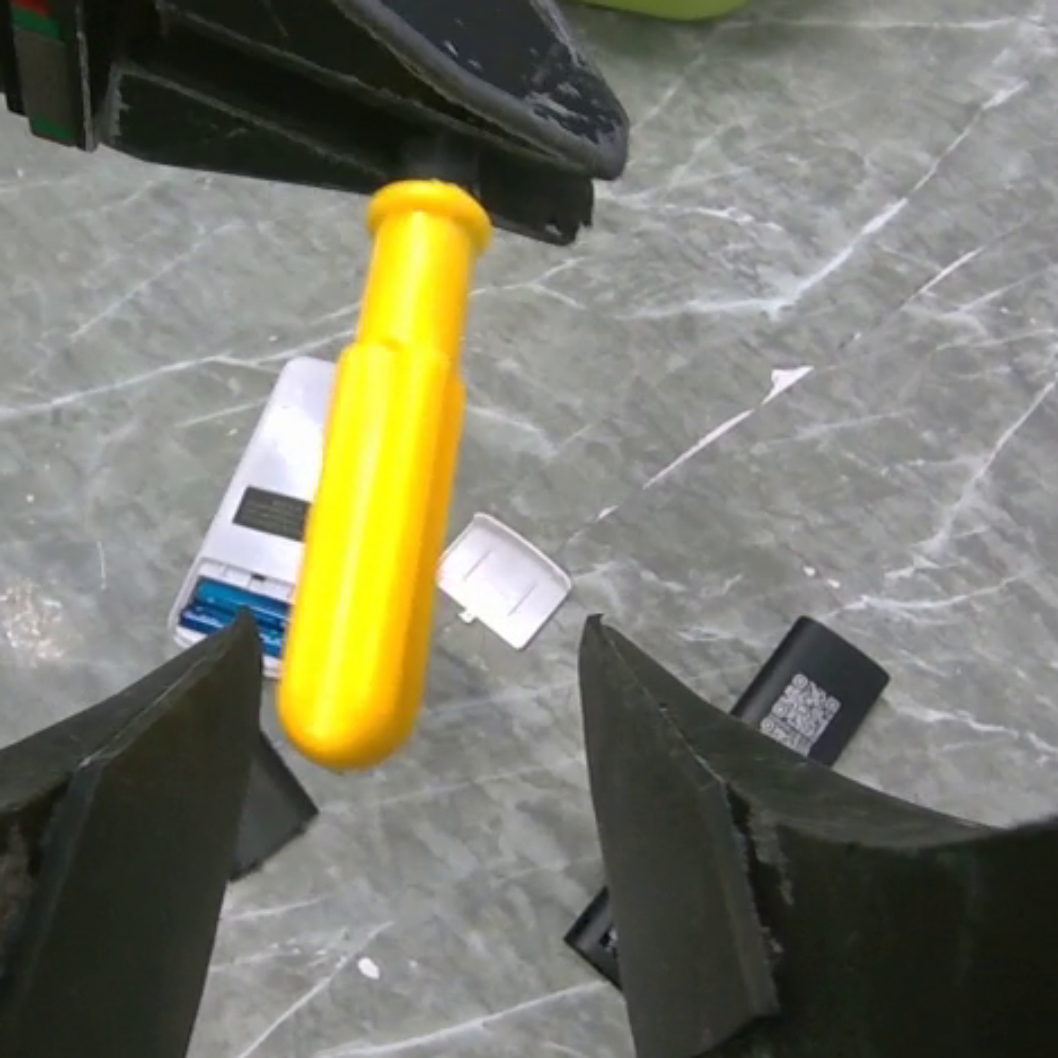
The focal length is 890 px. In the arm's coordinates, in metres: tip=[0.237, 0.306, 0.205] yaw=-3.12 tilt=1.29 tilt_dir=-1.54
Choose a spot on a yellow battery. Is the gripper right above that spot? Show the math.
Yellow battery: pixel (375, 474)
Spot straight below the gripper: (415, 647)
Error right in the image ~ -0.003 m
Error up in the image ~ 0.011 m
Image right, in the arm's axes = (cos(yaw), sin(yaw)) = (cos(-3.12), sin(-3.12)) = (-1.000, -0.022)
Image up, in the arm's axes = (-sin(yaw), cos(yaw)) = (0.022, -1.000)
Move = error right * image right + error up * image up = -0.003 * (-1.000, -0.022) + 0.011 * (0.022, -1.000) = (0.003, -0.011) m
Target = tip + move = (0.237, 0.306) + (0.003, -0.011) = (0.240, 0.295) m
Length of the move = sqrt(0.003**2 + (-0.011)**2) = 0.011 m
Lined up (within 0.02 m)? 0.011 < 0.02, so yes
